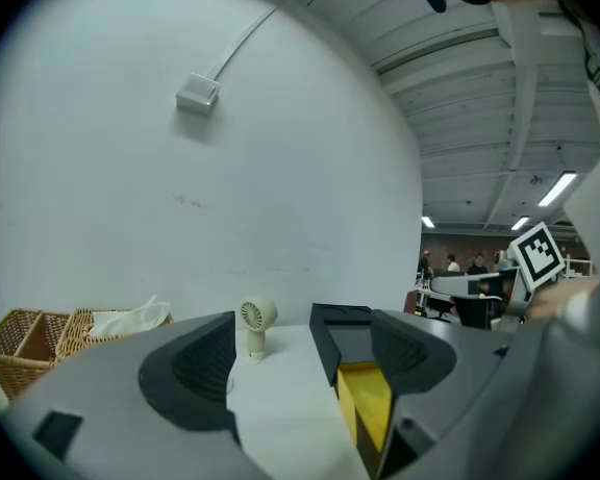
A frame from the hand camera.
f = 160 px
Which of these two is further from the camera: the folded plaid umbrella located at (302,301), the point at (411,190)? I can't answer that: there isn't a folded plaid umbrella in the photo.
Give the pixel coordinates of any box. (350,324)
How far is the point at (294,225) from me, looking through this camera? 49.1 cm
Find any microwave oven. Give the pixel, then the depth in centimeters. The camera can't see the microwave oven from here.
